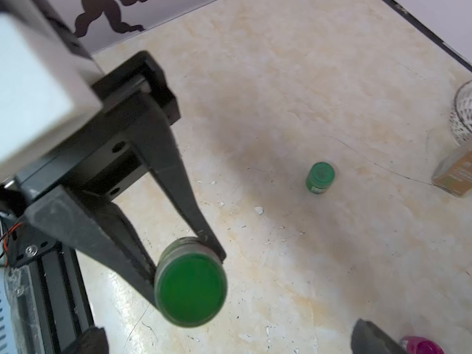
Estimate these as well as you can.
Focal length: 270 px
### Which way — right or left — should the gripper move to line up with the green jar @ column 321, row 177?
right

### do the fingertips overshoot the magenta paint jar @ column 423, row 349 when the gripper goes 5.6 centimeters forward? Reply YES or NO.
NO

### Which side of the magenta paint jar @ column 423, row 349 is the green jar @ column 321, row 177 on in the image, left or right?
left

